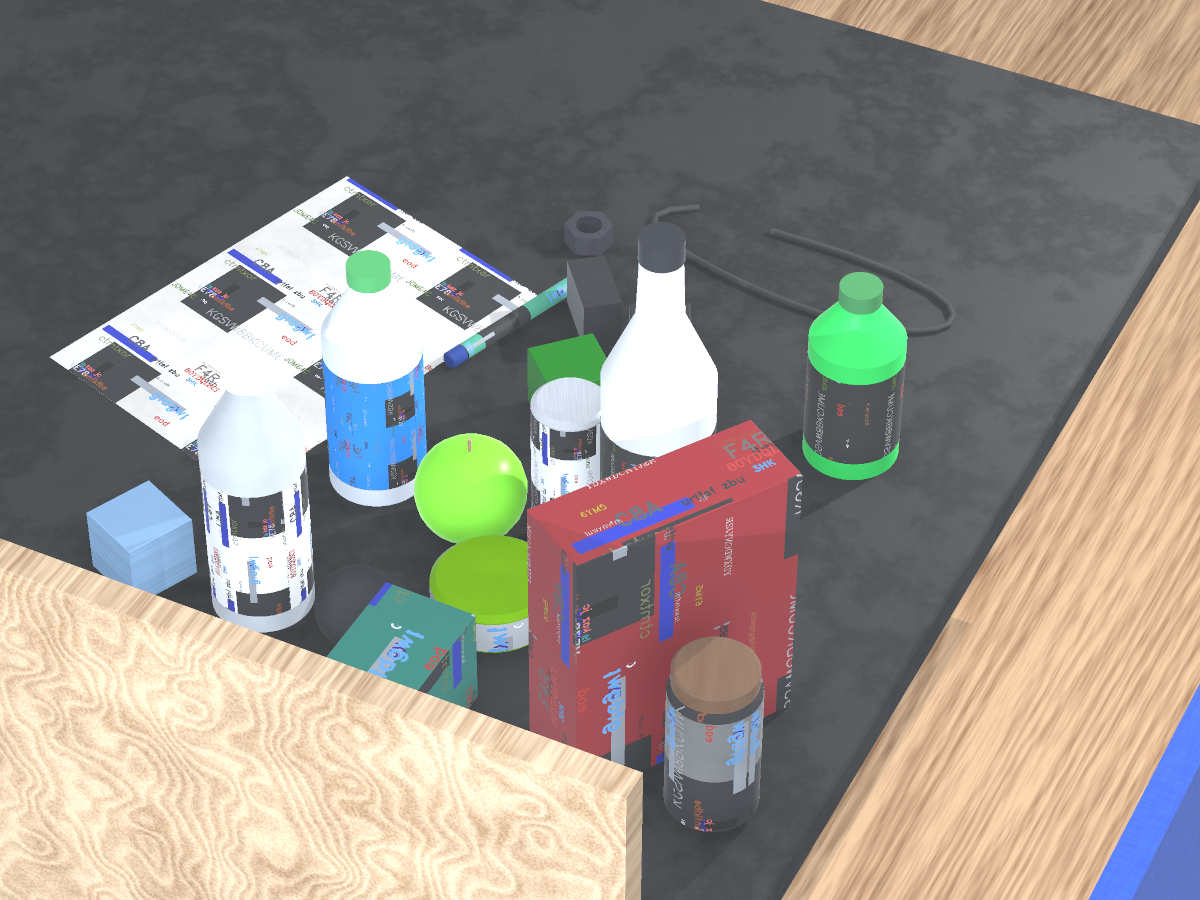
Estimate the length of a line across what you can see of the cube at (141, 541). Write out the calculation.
True size ≈ 7.0 cm
Opposite edges: (118, 496), (166, 588)
Size in the image = √((166 − 118)² + (588 − 496)²) = 104 px
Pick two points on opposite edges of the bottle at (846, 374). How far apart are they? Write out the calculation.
True size ≈ 6.7 cm
Opposite edges: (806, 372), (903, 379)
Size in the image = √((903 − 806)² + (379 − 372)²) = 97 px
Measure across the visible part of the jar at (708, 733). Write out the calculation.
True size ≈ 6.0 cm
Opposite edges: (665, 732), (761, 736)
Size in the image = √((761 − 665)² + (736 − 732)²) = 96 px
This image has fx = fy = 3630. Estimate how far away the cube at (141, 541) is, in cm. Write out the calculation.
Distance from the camera = focal length × true size / size in the image = 3630 × 7.0 / 104 = 244.3 cm
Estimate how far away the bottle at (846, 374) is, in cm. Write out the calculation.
Distance from the camera = focal length × true size / size in the image = 3630 × 6.7 / 97 = 250.7 cm
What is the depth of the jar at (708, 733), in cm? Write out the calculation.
Distance from the camera = focal length × true size / size in the image = 3630 × 6.0 / 96 = 226.9 cm
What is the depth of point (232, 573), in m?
2.396
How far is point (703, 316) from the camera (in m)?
2.674
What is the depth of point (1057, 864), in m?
3.093
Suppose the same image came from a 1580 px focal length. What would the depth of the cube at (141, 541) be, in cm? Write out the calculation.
Distance from the camera = focal length × true size / size in the image = 1580 × 7.0 / 104 = 106.3 cm
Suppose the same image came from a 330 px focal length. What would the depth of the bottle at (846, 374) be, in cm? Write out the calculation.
Distance from the camera = focal length × true size / size in the image = 330 × 6.7 / 97 = 22.8 cm
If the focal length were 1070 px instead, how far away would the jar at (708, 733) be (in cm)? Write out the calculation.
Distance from the camera = focal length × true size / size in the image = 1070 × 6.0 / 96 = 66.9 cm
